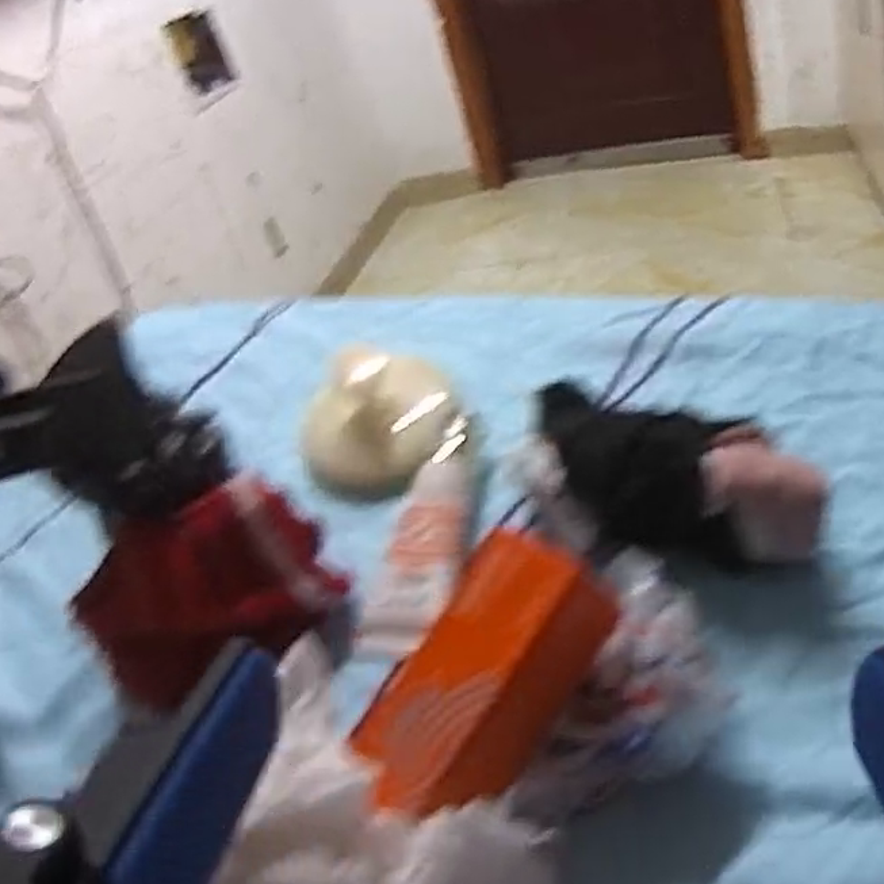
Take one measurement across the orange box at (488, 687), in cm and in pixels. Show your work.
Physical size: about 3.2 cm
Edges: (421, 641), (552, 730)
Apparent size = sqrt((552 - 421)^2 + (730 - 641)^2) = 158 px
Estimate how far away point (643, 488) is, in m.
0.212
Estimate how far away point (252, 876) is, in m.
0.121
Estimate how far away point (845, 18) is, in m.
1.956
